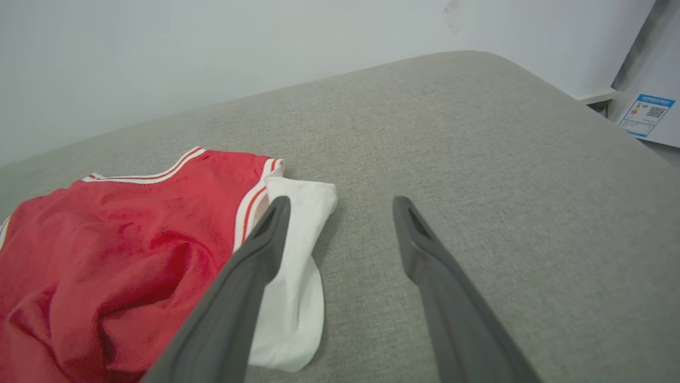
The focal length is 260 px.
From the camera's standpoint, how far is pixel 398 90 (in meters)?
0.324

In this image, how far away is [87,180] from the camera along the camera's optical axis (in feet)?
0.906

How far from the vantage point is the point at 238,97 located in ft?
1.828

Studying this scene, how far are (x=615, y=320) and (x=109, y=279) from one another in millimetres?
293

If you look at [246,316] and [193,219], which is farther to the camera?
[193,219]

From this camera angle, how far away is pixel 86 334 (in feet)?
0.394

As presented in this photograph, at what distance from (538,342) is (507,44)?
647 millimetres

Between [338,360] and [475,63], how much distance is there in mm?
403

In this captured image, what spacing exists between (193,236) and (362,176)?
138mm

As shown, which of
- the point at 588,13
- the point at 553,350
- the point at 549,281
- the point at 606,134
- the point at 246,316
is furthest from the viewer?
the point at 588,13

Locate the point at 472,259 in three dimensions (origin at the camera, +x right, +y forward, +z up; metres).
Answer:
(0.086, 0.166, -0.046)

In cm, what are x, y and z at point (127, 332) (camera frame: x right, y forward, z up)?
(-10.9, 12.8, -7.5)

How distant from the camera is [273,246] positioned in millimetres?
84

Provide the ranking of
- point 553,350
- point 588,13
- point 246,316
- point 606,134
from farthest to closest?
1. point 588,13
2. point 606,134
3. point 553,350
4. point 246,316

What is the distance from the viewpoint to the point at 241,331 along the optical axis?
0.209 ft

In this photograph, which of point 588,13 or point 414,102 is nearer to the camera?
point 414,102

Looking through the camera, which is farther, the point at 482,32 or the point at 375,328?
the point at 482,32

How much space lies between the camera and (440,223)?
0.186 meters

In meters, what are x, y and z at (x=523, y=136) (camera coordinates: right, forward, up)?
(0.171, 0.235, 0.047)

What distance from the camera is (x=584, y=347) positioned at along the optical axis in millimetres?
126

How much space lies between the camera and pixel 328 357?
5.68 inches

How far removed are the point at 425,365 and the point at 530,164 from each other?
0.178 metres

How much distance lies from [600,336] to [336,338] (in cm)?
14.2
